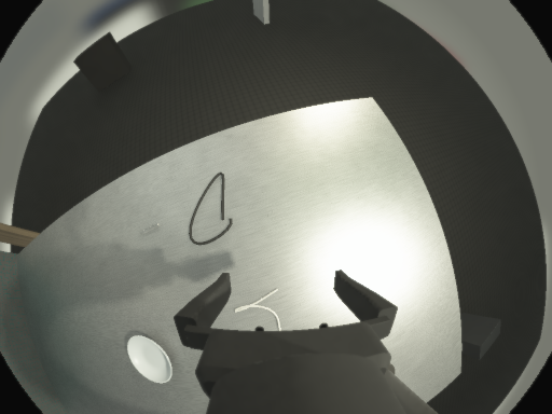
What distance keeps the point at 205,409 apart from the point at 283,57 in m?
2.132

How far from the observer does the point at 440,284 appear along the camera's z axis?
304mm

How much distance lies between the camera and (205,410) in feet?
0.776

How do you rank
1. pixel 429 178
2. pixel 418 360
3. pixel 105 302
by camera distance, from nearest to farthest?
pixel 418 360 → pixel 105 302 → pixel 429 178

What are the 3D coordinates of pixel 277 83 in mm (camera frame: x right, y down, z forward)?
(12, -947, 1278)

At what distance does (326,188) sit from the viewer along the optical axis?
360 mm

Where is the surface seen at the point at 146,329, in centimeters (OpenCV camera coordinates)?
(-27.5, 25.9, 28.6)

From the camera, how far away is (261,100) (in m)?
1.230

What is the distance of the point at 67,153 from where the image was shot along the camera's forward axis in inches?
47.40

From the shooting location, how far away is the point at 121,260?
12.70 inches

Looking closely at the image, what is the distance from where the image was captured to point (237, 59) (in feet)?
4.526

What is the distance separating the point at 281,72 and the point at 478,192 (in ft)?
6.689

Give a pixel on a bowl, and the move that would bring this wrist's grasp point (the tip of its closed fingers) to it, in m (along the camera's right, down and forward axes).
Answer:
(149, 359), offset (-0.283, 0.263, 0.097)

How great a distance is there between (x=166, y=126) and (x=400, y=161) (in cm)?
145.5

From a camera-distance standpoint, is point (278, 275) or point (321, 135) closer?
point (278, 275)

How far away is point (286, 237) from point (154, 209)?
276 mm

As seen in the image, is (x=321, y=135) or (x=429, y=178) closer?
(x=321, y=135)

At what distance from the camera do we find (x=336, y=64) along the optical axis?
4.479 feet
